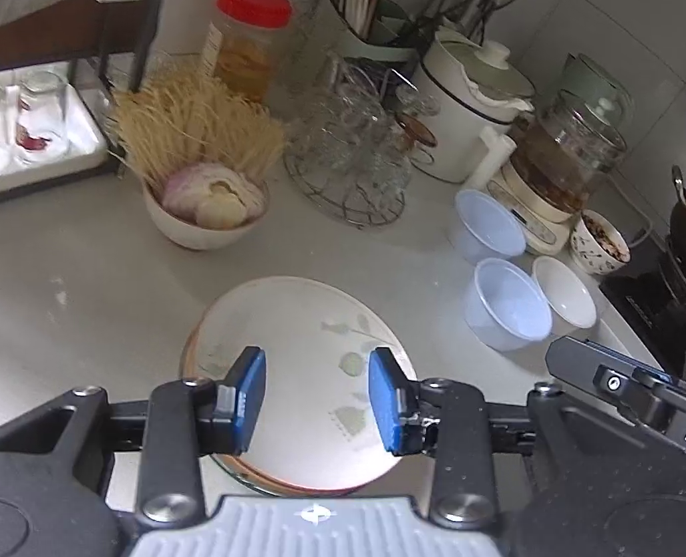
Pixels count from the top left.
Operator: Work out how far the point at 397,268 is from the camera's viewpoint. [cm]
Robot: around 58 cm
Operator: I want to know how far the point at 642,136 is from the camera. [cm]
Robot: around 109 cm
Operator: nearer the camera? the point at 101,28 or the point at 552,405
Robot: the point at 552,405
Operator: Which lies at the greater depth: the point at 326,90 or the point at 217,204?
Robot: the point at 326,90
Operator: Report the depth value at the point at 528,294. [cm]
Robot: around 61 cm
